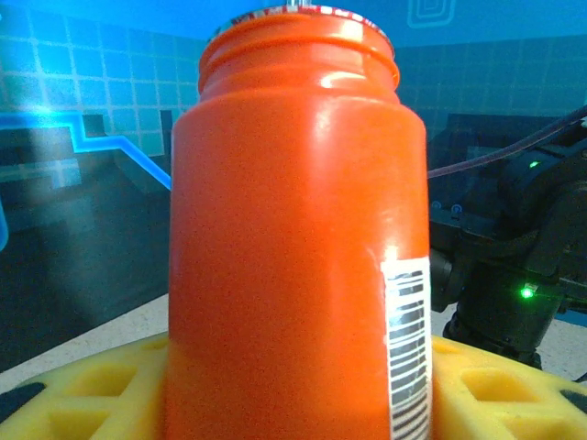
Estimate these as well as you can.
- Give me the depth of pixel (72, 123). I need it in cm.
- 43.5 cm.
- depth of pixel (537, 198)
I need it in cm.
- 20.7 cm.
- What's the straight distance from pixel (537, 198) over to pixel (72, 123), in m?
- 0.485 m.
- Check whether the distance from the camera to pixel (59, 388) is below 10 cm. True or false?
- True.
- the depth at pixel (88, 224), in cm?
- 47.4 cm.
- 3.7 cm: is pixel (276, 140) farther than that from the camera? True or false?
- True.
